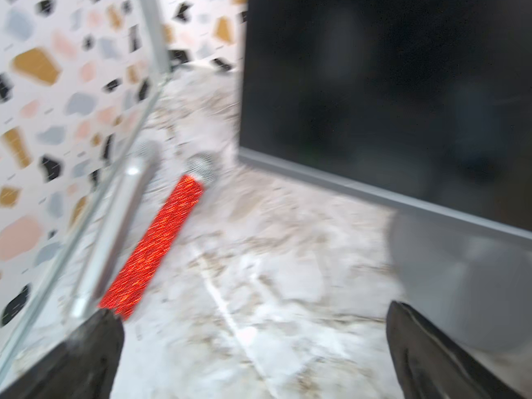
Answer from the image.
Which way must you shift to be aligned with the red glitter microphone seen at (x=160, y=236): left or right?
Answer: The answer is left.
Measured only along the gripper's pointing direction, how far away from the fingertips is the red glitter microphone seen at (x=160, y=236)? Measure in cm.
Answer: Close to 21.4 centimeters.
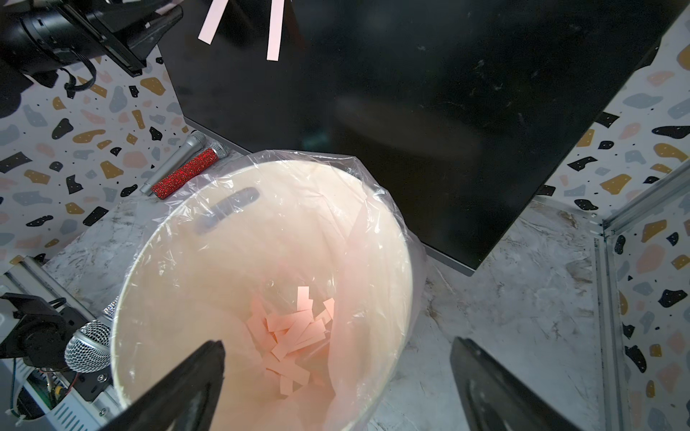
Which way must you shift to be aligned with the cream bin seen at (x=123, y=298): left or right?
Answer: The answer is left.
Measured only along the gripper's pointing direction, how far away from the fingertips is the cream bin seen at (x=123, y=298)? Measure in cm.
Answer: Close to 9.0 centimeters.
